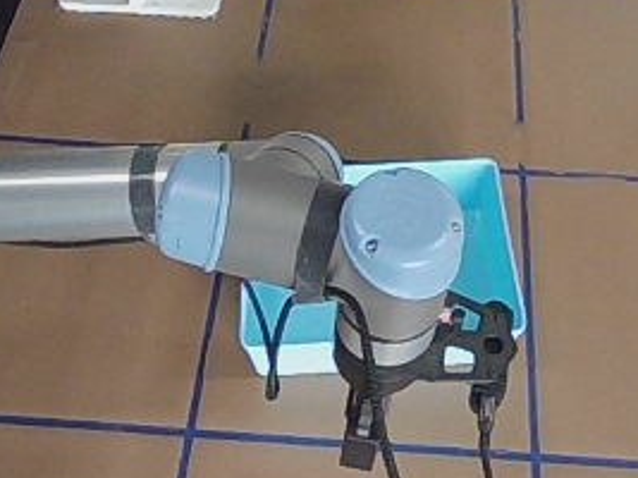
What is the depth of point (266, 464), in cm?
100.4
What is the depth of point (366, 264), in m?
0.527
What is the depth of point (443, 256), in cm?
52.0
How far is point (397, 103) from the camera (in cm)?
131.0
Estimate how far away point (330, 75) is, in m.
1.339
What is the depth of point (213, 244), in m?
0.554
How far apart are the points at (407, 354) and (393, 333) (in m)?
0.043
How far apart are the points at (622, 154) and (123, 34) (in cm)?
78.3
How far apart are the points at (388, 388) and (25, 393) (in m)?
0.577
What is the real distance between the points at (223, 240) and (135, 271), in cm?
63.3
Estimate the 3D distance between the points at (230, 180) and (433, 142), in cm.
73.9
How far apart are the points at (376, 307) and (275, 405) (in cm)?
52.4
